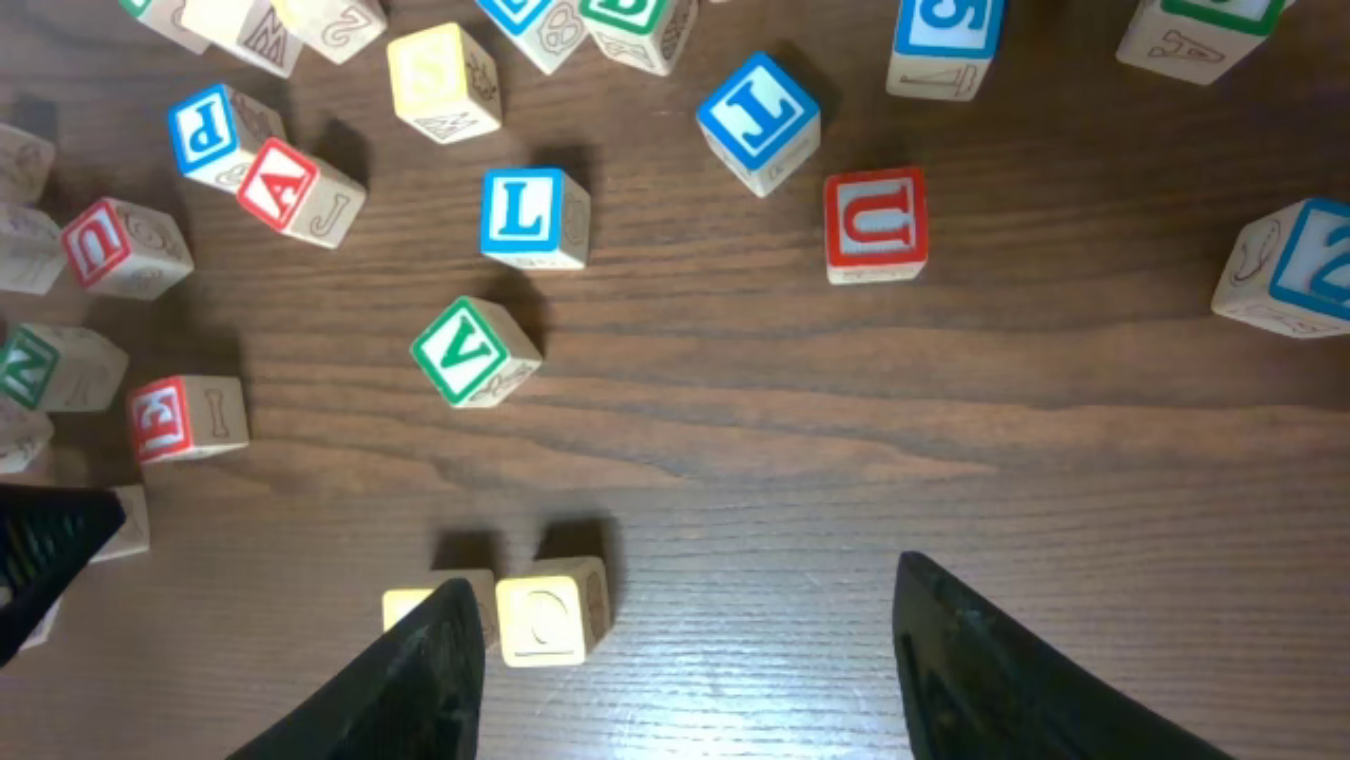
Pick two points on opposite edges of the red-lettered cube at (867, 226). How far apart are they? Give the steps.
Real size ~ 3.0 cm
Endpoints: (825, 229), (926, 224)
Apparent size = sqrt((926 - 825)**2 + (229 - 224)**2) = 101 px
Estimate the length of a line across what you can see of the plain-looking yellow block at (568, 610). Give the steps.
Real size ~ 3.8 cm
Endpoints: (500, 617), (607, 607)
Apparent size = sqrt((607 - 500)**2 + (617 - 607)**2) = 107 px
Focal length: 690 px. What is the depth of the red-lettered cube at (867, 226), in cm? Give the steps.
Distance from the camera = focal length * real size / apparent size = 690 * 3.0 / 101 = 20.5 cm
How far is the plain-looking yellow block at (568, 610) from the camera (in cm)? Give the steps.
Distance from the camera = focal length * real size / apparent size = 690 * 3.8 / 107 = 24.5 cm
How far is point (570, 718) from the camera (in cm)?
26.1
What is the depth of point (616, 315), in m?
0.262
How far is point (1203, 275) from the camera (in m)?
0.218
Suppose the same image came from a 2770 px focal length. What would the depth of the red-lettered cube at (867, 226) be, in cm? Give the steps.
Distance from the camera = focal length * real size / apparent size = 2770 * 3.0 / 101 = 82.3 cm
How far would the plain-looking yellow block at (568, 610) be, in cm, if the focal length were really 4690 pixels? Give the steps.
Distance from the camera = focal length * real size / apparent size = 4690 * 3.8 / 107 = 166.6 cm
